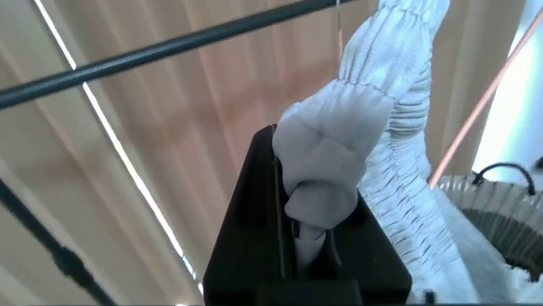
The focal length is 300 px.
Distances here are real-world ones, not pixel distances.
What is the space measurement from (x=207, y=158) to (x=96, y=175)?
27.3 cm

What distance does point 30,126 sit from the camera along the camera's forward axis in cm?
61.6

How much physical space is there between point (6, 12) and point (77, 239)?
0.556 m

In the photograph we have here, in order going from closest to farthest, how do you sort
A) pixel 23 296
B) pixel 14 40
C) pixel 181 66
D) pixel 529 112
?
pixel 14 40
pixel 181 66
pixel 23 296
pixel 529 112

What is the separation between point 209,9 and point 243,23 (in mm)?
282

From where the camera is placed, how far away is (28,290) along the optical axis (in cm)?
82.0

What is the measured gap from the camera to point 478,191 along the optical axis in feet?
3.091

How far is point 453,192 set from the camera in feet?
3.137

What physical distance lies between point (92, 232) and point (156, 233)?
0.547 feet

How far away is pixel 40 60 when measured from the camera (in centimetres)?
54.9

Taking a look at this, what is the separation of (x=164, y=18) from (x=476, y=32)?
3.141ft

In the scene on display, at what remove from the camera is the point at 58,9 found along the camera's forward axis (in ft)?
1.681

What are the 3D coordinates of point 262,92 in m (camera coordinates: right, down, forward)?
(-0.025, -0.158, 0.782)

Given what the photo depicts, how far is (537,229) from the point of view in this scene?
0.860 m

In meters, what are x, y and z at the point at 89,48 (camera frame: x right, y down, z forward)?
(-0.352, -0.201, 0.568)

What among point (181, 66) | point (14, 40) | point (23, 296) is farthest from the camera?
point (23, 296)

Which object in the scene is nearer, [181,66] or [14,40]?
[14,40]

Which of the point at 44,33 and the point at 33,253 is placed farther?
the point at 33,253

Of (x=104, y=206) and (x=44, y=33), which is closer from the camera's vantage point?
(x=44, y=33)

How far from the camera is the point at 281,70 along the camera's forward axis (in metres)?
0.772

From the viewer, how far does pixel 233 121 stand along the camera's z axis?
0.795 m

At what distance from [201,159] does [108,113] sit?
0.257 m

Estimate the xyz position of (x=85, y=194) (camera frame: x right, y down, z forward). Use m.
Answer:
(-0.466, 0.105, 0.743)
